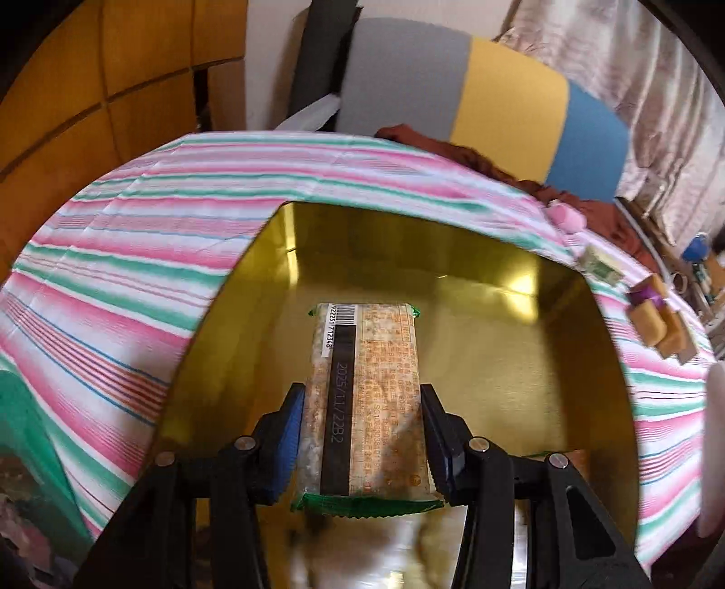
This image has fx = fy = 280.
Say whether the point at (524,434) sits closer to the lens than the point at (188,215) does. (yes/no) Yes.
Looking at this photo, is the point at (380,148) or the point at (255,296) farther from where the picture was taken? The point at (380,148) lies farther out.
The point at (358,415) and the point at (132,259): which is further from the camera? The point at (132,259), I'd say.
